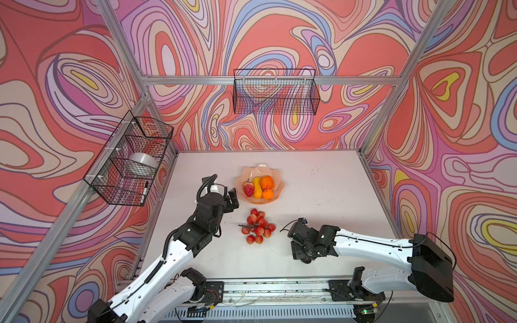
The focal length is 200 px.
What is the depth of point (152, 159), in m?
0.760
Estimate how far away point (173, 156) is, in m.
1.268
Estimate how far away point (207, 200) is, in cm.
56.1
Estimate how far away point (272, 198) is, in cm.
98.1
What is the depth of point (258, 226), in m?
0.865
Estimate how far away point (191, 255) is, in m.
0.515
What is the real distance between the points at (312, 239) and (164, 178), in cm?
91.8
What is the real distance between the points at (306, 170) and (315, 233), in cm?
53.4
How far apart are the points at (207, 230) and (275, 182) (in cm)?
54.3
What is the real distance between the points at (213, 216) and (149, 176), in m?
0.360
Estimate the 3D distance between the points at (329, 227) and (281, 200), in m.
0.435
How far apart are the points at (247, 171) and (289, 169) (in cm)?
25.0
